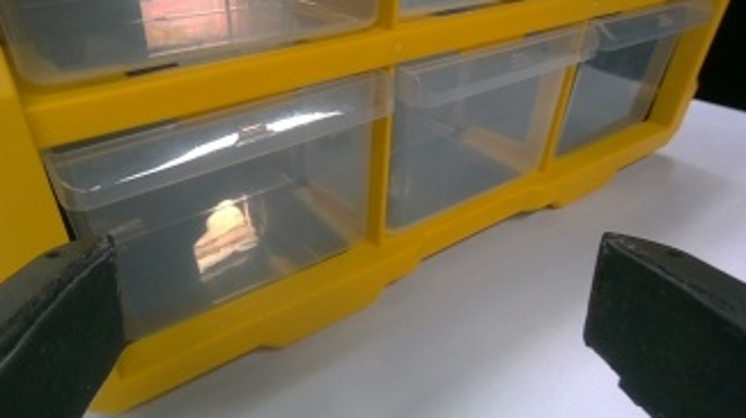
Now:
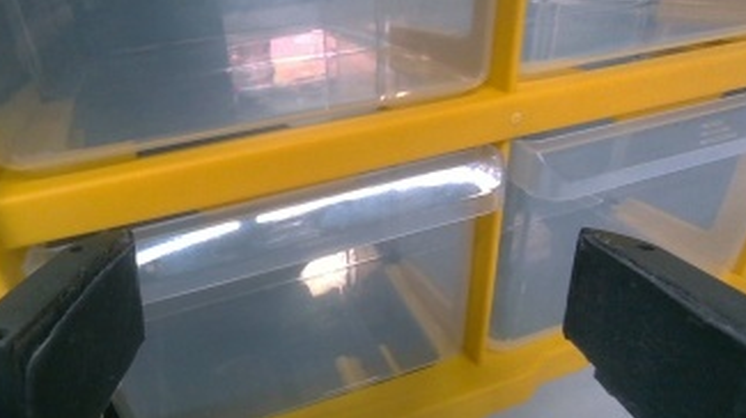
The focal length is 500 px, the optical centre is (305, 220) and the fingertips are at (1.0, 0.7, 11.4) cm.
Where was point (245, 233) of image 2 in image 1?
[212, 136]
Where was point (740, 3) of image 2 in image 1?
out of view
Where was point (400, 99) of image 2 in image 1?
[314, 35]
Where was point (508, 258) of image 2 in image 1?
[396, 158]
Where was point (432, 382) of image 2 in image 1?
[347, 261]
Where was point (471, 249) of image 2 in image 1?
[370, 152]
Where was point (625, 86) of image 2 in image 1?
[465, 27]
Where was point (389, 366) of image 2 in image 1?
[312, 256]
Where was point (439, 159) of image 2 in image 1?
[347, 79]
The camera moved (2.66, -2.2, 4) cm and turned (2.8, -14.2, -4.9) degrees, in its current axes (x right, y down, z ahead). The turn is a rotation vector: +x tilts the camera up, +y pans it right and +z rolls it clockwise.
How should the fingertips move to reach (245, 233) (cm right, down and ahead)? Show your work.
Same point in image 1: (212, 136)
Lens distortion: small
Corrected for the turn = (212, 136) rotated by (-2.8, 14.2, 4.9) degrees = (343, 160)
Parallax in x = 343 − 245 = 98 px
Pixels from centre = 343 − 305 = 38 px
Depth = (focal length × move right − pixels from centre × move ahead) ÷ parallax = (500 × 2.66 − 38 × 4) ÷ 98 = (1330 − 152) ÷ 98 = 1178 ÷ 98 = 12.0 cm
Right of the camera = (x − centre x) × depth ÷ focal length = (245 − 305) × 12.0 ÷ 500 = -1.4 cm
Down from the camera = (y − centre y) × depth ÷ focal length = (233 − 220) × 12.0 ÷ 500 = 0.3 cm
Offset = (right, down, depth) − fingertips = (-1.4, 0.3, 12.0) − (1.0, 0.7, 11.4) = (-2.4, -0.4, 0.6) cm
Would closing now pinch that exact spot? maybe
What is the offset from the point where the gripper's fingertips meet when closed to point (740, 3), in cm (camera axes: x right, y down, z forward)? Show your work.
Same point in image 1: out of view, so can't triangulate
Depth by eye ≈ 14.4 cm
Right of the camera = (x − centre x) × depth ÷ focal length = (740 − 305) × 14.4 ÷ 500 = 12.5 cm
Down from the camera = (y − centre y) × depth ÷ focal length = (3 − 220) × 14.4 ÷ 500 = -6.2 cm
Offset = (right, down, depth) − fingertips = (12.5, -6.2, 14.4) − (1.0, 0.7, 11.4) = (11.5, -6.9, 3.0) cm
Would closing now pinch that exact spot? no
